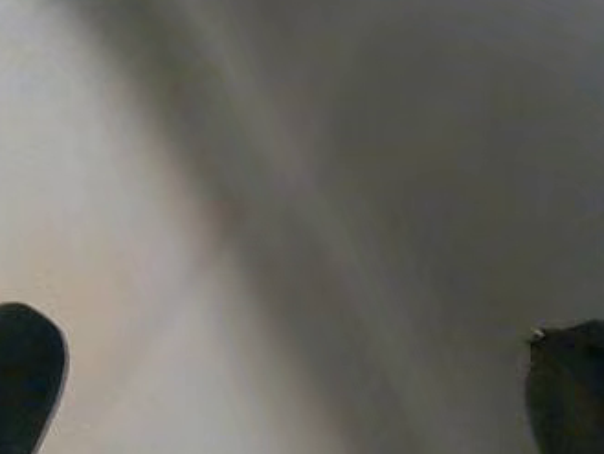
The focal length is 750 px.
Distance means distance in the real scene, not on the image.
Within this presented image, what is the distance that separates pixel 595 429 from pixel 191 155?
0.533 ft

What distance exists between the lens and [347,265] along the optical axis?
0.23m

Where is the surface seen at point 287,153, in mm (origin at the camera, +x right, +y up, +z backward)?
(-5, 23, -243)

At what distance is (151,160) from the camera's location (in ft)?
0.72

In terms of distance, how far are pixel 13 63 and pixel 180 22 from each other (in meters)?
0.06

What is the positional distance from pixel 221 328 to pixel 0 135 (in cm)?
7.9

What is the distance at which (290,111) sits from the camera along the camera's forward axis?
0.25 metres

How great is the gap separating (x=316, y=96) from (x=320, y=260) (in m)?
0.06

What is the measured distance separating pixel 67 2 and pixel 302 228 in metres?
0.10

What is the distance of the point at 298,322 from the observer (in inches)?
8.29

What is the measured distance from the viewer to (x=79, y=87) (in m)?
0.22

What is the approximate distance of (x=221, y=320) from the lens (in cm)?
20.0

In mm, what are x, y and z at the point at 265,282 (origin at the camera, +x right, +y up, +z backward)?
(-11, -16, -213)

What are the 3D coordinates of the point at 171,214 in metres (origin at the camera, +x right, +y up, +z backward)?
(-0.037, 0.003, -0.211)

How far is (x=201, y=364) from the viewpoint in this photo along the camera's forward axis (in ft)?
0.62

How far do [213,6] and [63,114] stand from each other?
7.7cm

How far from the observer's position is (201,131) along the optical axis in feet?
0.77

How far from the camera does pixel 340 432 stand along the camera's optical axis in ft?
0.65
